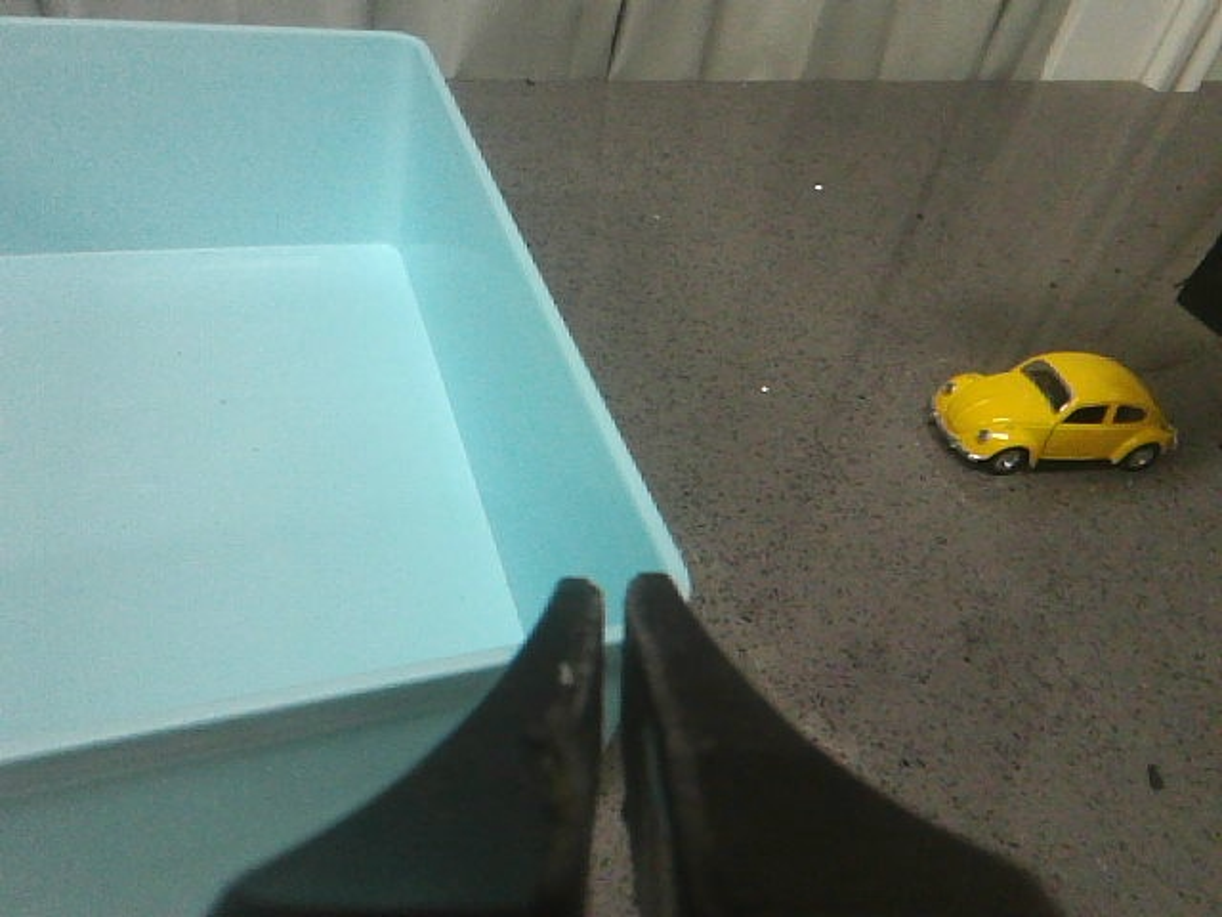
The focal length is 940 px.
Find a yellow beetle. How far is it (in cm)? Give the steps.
Position in the image: (1062, 405)
Edge pixels: (1052, 354), (1055, 457)
Apparent size = √((1055 − 1052)² + (457 − 354)²) = 103 px
Actual size ≈ 4.8 cm
Distance from the camera = focal length × actual size / apparent size = 940 × 4.8 / 103 = 43.8 cm
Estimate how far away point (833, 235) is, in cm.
56.9
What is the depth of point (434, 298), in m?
0.401
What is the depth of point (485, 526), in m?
0.340
